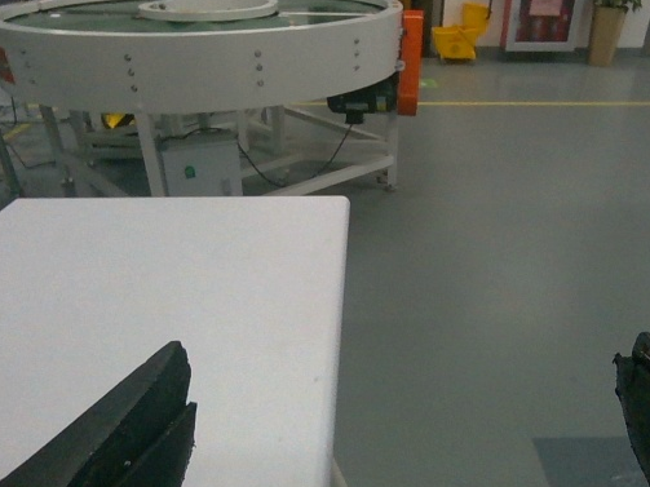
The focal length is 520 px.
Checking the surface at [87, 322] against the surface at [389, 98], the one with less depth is the surface at [87, 322].
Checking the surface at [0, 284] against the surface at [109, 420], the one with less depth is the surface at [109, 420].
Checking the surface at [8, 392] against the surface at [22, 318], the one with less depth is the surface at [8, 392].
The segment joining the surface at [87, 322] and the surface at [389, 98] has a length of 185 centimeters.
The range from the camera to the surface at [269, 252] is 63 centimeters.
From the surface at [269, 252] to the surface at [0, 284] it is 29 centimeters.
